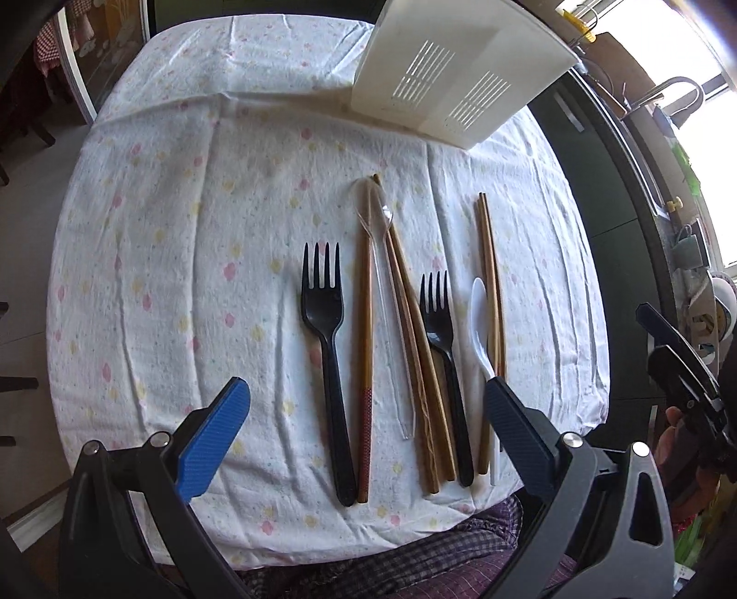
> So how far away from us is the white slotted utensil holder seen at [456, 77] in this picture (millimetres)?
160 millimetres
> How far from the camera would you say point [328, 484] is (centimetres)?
15.2 centimetres
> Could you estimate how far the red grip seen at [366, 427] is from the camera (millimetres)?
164 millimetres
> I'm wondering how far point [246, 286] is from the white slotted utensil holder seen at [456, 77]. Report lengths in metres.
0.216 metres
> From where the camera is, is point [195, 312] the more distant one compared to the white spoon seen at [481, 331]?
no
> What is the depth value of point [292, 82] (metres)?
0.200 metres
